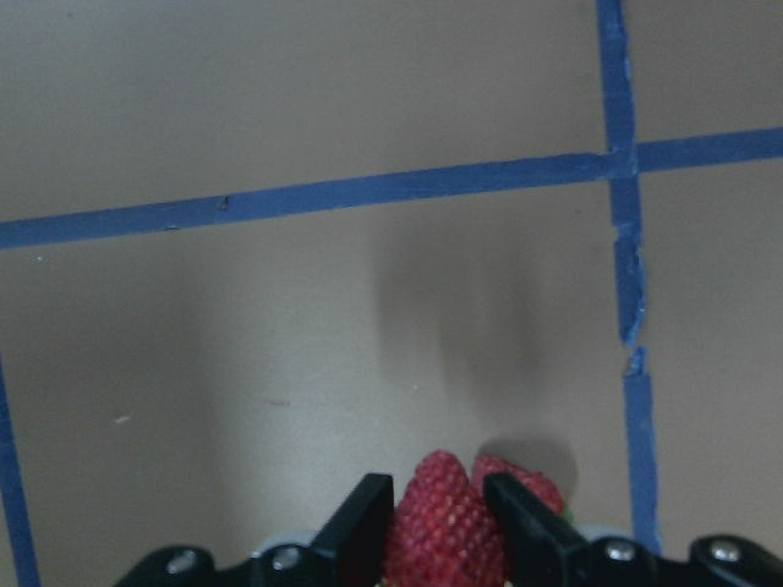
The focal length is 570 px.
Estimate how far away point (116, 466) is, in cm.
21.6
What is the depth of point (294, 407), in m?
0.208
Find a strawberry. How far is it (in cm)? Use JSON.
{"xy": [444, 541], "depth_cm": 13.3}
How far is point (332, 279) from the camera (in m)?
0.203
